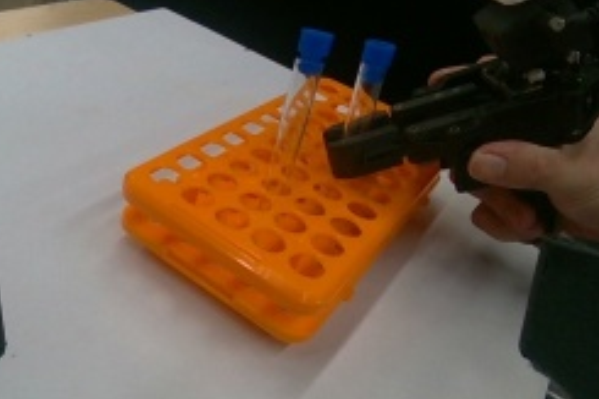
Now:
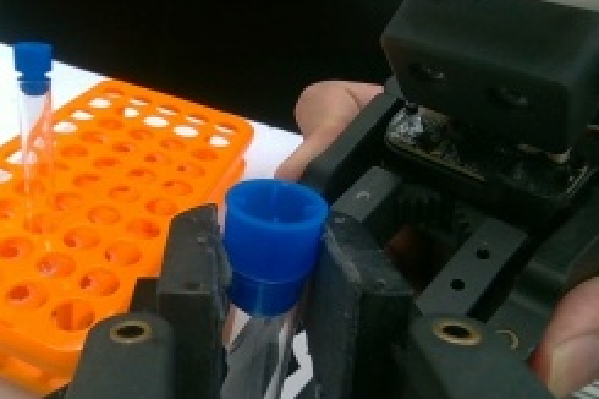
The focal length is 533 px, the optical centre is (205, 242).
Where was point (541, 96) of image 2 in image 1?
moved
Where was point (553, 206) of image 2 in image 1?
moved
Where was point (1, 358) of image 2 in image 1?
[232, 288]
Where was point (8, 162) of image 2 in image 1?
[244, 130]
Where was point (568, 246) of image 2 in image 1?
moved
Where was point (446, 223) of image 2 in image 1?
moved
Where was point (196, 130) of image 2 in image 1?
hidden
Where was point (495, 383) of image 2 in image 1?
on the gripper
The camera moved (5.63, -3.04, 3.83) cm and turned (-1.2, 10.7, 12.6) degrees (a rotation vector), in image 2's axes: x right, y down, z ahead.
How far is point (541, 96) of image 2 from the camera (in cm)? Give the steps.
Same point in image 1: it moved, so can't triangulate
Depth ≈ 10.0 cm
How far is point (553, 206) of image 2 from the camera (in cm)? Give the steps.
Same point in image 1: it moved, so can't triangulate
Depth ≈ 11.7 cm
